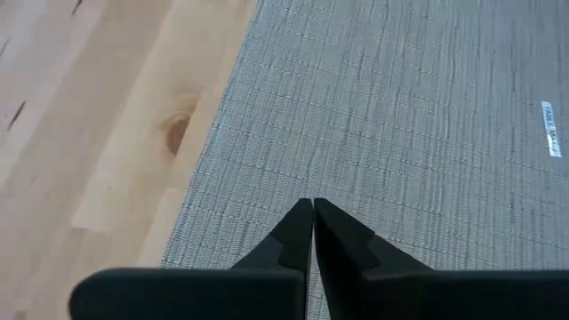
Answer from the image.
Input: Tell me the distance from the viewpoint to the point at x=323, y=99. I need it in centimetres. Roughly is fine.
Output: Roughly 21 centimetres.
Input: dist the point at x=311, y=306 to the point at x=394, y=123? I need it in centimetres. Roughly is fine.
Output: Roughly 14 centimetres.
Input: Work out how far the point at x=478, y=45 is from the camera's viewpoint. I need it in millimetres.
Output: Roughly 249 millimetres.
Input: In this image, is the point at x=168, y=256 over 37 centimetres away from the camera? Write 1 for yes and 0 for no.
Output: 0
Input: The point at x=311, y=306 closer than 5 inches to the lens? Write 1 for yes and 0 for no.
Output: 0
